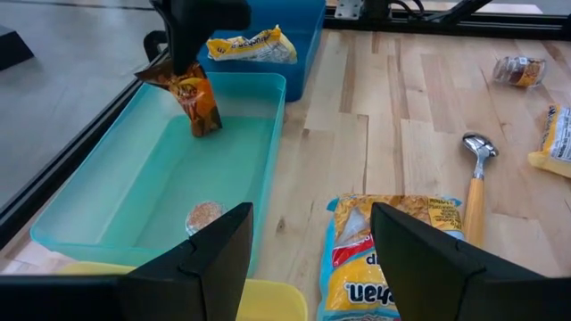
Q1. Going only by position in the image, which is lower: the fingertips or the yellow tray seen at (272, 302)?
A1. The yellow tray seen at (272, 302) is lower in the image.

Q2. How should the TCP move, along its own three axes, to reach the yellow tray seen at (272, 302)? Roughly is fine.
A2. Shift 2 centimeters left, 12 centimeters down and 8 centimeters forward.

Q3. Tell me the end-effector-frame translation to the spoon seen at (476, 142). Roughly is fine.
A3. In the end effector's own frame, reaching the spoon seen at (476, 142) takes a move of 22 centimeters right, 4 centimeters down and 25 centimeters forward.

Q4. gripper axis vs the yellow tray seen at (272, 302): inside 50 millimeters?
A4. no

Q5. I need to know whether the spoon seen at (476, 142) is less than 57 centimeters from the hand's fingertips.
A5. yes

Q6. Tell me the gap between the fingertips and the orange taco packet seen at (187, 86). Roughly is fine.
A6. Distance is 30 centimeters.

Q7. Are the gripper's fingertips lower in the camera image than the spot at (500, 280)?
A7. No.

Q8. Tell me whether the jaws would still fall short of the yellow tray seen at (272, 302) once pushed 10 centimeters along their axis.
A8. no

